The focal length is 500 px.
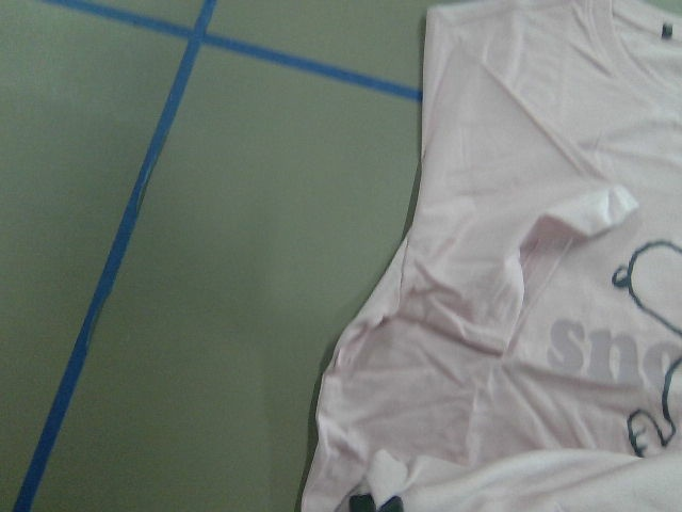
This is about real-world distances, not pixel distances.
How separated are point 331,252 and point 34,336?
0.205 metres

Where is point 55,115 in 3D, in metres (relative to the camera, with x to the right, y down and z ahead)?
(-0.208, -0.104, 0.360)

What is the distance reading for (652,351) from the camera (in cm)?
34.2

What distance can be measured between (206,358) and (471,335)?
7.09 inches

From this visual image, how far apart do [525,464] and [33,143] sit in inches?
15.02

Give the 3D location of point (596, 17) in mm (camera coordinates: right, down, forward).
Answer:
(207, -196, 400)

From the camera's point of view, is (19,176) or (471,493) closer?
(471,493)

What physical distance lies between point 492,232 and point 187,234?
0.217 metres

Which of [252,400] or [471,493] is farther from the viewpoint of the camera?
[252,400]

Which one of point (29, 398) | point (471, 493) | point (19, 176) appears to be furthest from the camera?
point (19, 176)

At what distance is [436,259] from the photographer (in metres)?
0.351

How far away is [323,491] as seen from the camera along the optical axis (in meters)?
0.315

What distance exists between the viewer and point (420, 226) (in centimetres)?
35.6

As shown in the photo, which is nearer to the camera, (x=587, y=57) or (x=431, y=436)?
(x=431, y=436)

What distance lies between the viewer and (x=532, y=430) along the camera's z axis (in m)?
0.328

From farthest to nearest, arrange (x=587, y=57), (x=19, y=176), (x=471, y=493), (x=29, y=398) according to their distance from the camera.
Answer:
(x=587, y=57) > (x=19, y=176) > (x=29, y=398) > (x=471, y=493)

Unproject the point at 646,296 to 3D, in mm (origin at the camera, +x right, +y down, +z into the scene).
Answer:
(217, 26, 351)

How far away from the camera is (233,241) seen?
0.347 metres

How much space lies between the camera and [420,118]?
1.227 ft

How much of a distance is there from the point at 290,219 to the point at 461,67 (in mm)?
179

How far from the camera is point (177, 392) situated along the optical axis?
32.4cm

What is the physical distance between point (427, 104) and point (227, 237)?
7.09 inches

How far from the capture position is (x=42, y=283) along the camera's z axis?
0.335 metres
